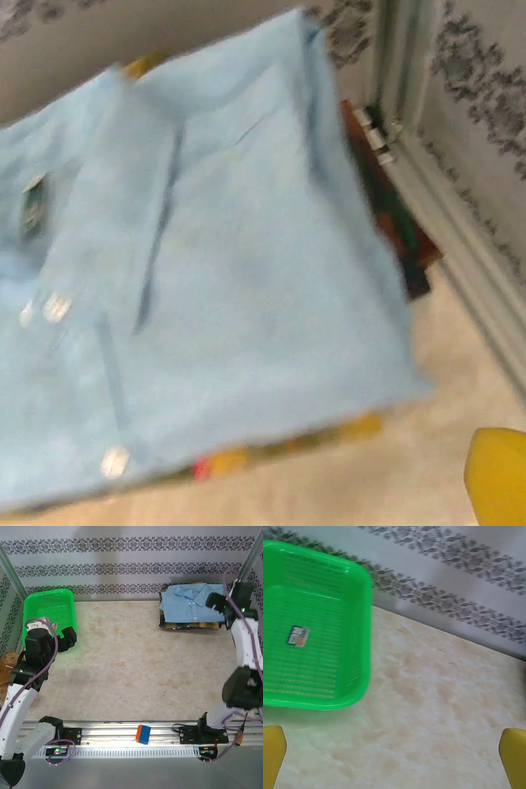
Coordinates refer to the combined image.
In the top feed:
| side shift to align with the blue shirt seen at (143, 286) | 3.5 centimeters to the left |
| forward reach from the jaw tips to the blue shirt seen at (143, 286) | 13.5 centimeters |
